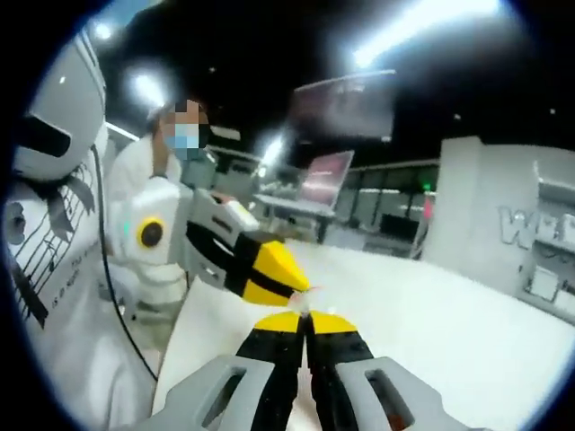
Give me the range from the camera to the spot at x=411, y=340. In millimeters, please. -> 191
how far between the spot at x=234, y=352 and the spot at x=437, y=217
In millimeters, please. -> 3243
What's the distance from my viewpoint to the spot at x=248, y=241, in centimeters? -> 12.3
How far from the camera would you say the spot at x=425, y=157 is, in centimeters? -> 321.2
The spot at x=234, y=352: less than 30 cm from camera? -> Yes.
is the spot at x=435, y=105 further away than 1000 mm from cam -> Yes.
